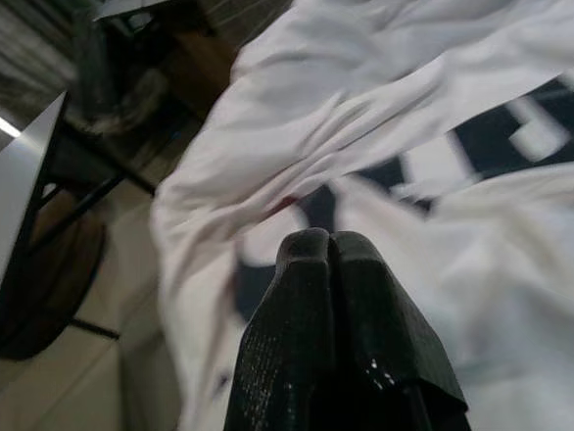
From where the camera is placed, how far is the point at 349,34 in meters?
0.264

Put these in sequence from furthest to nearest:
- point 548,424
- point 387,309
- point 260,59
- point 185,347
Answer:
point 260,59
point 185,347
point 548,424
point 387,309

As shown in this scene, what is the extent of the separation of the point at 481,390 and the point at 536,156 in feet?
0.372

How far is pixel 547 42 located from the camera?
0.730 ft

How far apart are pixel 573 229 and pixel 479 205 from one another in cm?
3.4

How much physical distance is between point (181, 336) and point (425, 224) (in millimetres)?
142

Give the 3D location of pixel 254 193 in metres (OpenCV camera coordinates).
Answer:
(-0.021, -0.014, 0.249)

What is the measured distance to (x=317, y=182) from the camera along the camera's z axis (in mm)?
231

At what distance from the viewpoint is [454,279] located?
12.7 centimetres

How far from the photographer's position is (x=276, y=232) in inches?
7.88

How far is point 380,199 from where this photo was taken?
0.165 meters

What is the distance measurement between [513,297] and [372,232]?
0.180ft

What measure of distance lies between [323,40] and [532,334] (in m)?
0.216

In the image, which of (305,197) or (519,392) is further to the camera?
(305,197)

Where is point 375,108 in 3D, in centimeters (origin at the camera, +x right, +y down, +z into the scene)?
(5.6, -6.8, 24.9)

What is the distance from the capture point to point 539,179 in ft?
0.504

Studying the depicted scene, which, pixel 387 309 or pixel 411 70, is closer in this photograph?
pixel 387 309

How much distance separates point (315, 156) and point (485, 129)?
94 millimetres

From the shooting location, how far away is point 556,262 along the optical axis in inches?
4.67

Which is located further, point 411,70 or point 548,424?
point 411,70

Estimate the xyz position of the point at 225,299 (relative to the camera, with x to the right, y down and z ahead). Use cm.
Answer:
(-3.0, 4.1, 19.4)

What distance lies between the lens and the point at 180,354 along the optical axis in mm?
208

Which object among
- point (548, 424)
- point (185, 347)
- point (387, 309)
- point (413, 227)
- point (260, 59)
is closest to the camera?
point (387, 309)
